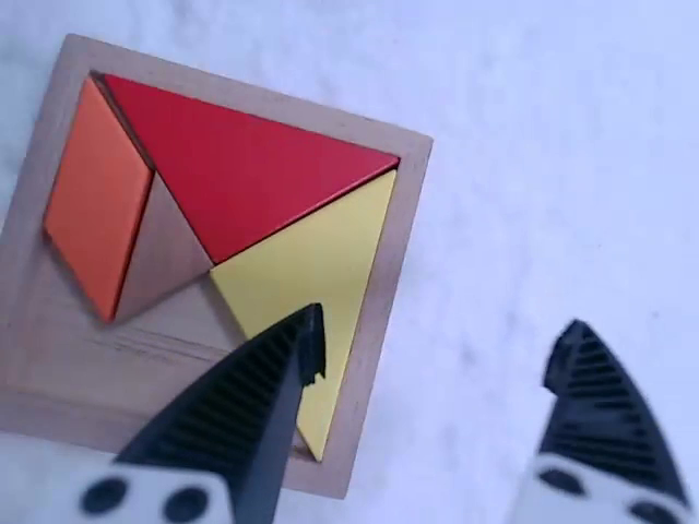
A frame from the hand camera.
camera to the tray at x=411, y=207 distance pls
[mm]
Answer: 160 millimeters from the camera.
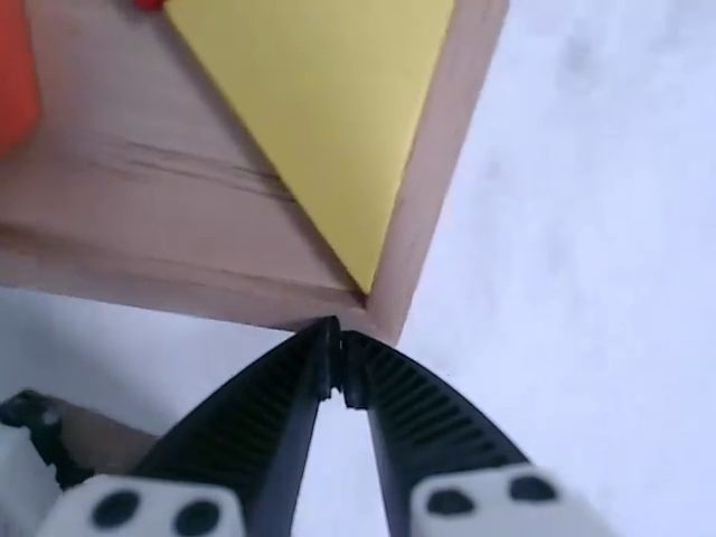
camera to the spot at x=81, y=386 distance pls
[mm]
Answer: 138 millimeters from the camera.
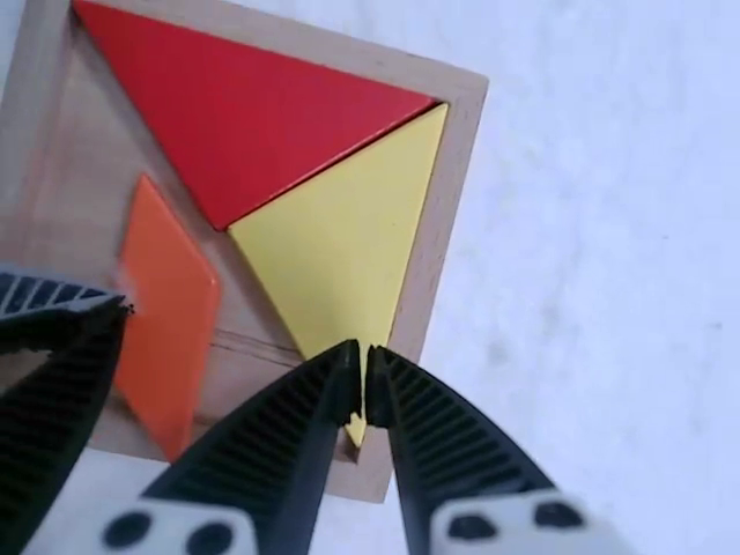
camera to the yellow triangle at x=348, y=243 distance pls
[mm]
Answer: 137 millimeters from the camera.
